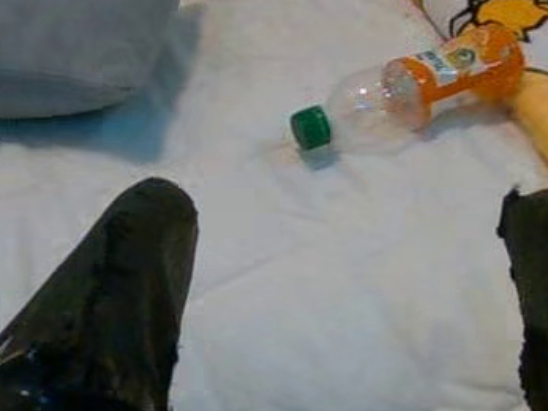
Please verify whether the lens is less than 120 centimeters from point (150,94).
Yes
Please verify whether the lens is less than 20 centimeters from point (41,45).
No
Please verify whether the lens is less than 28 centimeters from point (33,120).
No
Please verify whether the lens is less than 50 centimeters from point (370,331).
Yes
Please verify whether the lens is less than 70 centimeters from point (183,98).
Yes
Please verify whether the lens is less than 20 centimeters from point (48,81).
No
